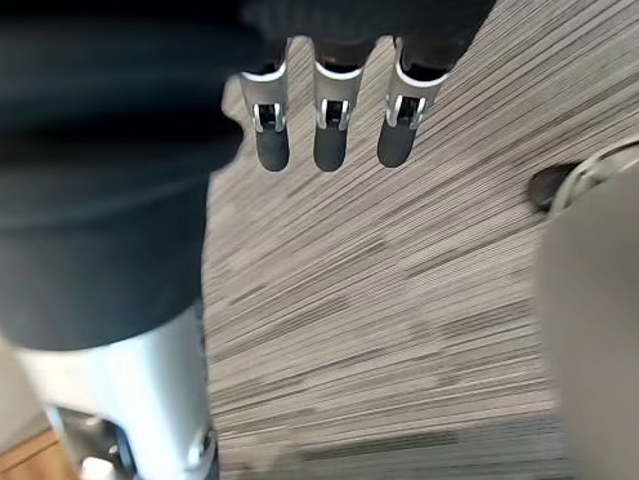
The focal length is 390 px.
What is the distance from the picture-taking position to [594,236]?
171 millimetres

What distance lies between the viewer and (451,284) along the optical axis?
0.652m

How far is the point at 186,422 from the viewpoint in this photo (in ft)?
0.277

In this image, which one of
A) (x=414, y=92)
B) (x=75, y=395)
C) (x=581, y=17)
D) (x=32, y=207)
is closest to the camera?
(x=32, y=207)

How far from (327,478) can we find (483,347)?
0.516m

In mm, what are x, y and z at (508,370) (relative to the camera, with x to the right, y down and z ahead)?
(302, 210, 626)

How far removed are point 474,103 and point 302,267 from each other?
43.6 cm

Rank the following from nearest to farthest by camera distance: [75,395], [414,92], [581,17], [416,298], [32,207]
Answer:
[32,207], [75,395], [414,92], [581,17], [416,298]

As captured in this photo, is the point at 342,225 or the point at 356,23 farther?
the point at 342,225

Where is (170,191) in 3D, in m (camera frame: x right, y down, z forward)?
(-0.023, -0.008, 0.060)

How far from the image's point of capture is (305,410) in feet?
2.912

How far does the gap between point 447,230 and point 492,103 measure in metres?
0.193

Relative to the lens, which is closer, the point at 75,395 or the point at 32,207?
the point at 32,207

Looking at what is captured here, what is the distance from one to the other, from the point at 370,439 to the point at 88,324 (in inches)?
33.50

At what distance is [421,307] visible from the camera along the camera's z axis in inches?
27.08

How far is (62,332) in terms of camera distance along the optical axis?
0.208 ft

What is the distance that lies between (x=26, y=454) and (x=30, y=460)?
1.8cm

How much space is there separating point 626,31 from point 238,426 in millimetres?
1114

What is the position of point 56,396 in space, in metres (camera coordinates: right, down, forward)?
(-0.051, 0.030, 0.072)

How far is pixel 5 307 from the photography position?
2.38 inches

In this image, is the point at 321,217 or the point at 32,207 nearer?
the point at 32,207

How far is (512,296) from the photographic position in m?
0.603

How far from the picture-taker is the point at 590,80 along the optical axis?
0.510m
